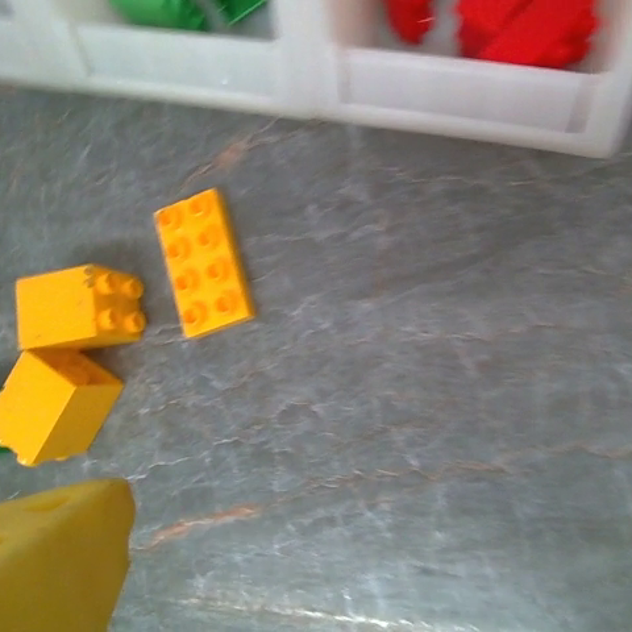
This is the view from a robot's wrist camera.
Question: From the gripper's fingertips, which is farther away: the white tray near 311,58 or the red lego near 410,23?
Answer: The red lego.

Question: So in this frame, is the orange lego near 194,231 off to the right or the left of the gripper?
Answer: Left.

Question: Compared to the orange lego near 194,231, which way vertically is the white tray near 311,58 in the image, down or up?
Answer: Up.

